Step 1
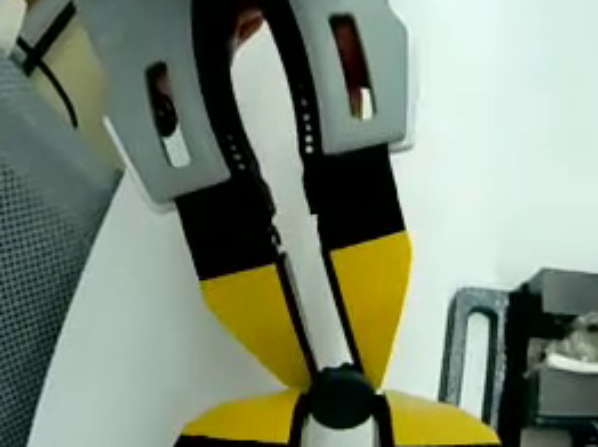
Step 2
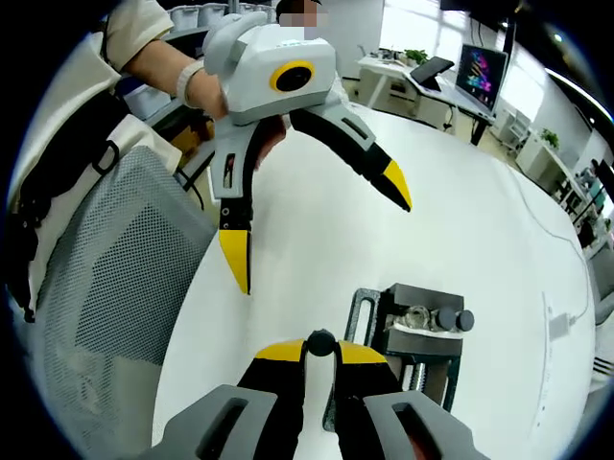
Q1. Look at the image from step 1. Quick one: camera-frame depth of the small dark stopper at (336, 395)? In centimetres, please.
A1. 12.2 centimetres.

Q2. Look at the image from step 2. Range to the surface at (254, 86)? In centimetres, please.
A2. 8.8 centimetres.

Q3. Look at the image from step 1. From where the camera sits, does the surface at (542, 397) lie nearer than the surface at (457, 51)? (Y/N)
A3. Y.

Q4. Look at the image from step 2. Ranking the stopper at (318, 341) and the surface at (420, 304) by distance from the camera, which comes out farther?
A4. The surface at (420, 304).

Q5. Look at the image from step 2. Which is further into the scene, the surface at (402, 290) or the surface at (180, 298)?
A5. The surface at (180, 298).

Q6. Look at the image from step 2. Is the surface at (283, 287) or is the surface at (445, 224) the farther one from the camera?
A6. The surface at (445, 224).

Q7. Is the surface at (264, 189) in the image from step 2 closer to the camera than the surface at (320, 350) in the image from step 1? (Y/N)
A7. N.

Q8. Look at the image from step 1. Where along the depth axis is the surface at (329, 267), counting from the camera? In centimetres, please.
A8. 12.2 centimetres.

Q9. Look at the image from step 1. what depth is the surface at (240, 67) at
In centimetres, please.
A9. 30.1 centimetres.

